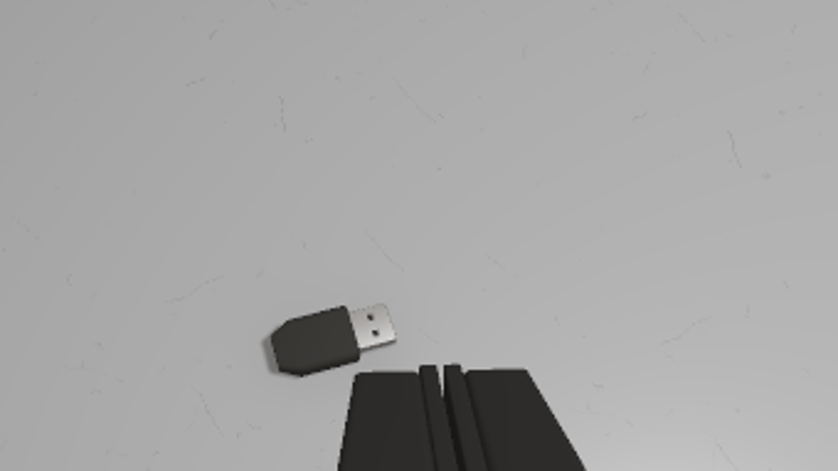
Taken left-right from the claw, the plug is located 1.3 cm left.
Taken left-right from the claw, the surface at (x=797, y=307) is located 13.3 cm right.
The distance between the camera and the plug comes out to 31.8 cm.
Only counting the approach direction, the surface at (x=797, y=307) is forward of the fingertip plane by 20.4 cm.
